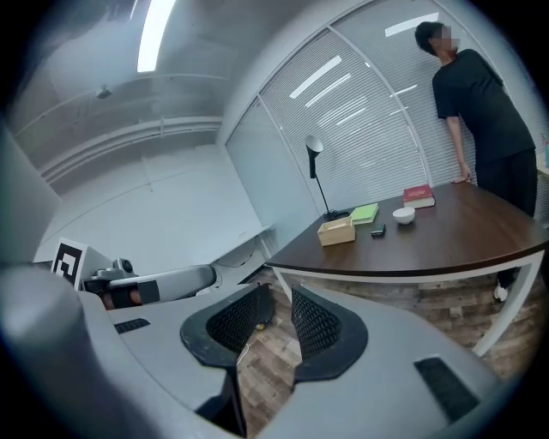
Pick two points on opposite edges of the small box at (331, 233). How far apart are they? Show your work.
Physical size ≈ 16.0 cm
Opposite edges: (319, 237), (353, 227)
Size in the image = √((353 − 319)² + (237 − 227)²) = 35 px
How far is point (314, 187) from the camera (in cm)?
130.4
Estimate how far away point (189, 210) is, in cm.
166.5
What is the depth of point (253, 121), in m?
1.431
